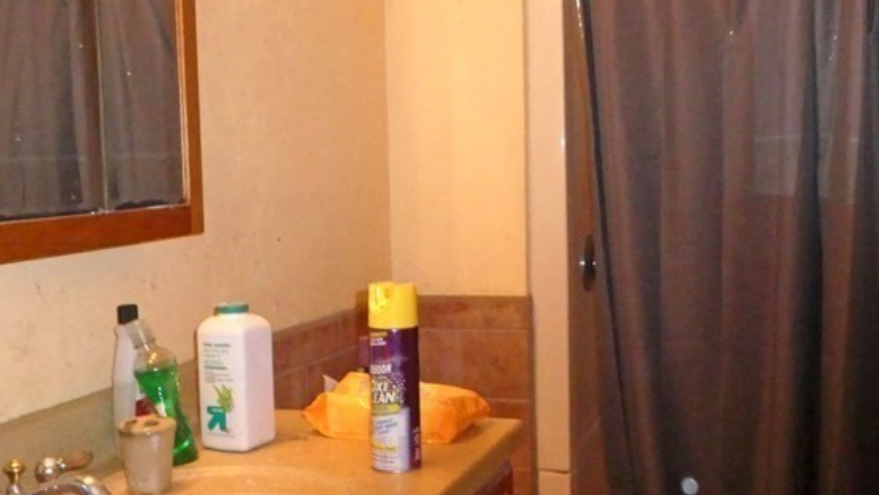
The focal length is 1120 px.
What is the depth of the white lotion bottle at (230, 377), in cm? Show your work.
Edges: (232, 302), (238, 452)
Physical span ≈ 22.1 cm
Apparent span = √((238 − 232)² + (452 − 302)²) = 150 px
Depth = focal length × physical span ÷ apparent span = 1120 × 22.1 ÷ 150 = 165.0 cm
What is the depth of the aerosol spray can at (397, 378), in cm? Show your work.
Edges: (392, 281), (397, 473)
Physical span ≈ 25.8 cm
Apparent span = √((397 − 392)² + (473 − 281)²) = 192 px
Depth = focal length × physical span ÷ apparent span = 1120 × 25.8 ÷ 192 = 150.5 cm
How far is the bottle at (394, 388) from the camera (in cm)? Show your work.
Edges: (392, 281), (397, 473)
Physical span ≈ 25.7 cm
Apparent span = √((397 − 392)² + (473 − 281)²) = 192 px
Depth = focal length × physical span ÷ apparent span = 1120 × 25.7 ÷ 192 = 149.9 cm
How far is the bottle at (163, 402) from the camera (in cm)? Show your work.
Edges: (139, 320), (174, 465)
Physical span ≈ 21.0 cm
Apparent span = √((174 − 139)² + (465 − 320)²) = 149 px
Depth = focal length × physical span ÷ apparent span = 1120 × 21.0 ÷ 149 = 157.9 cm
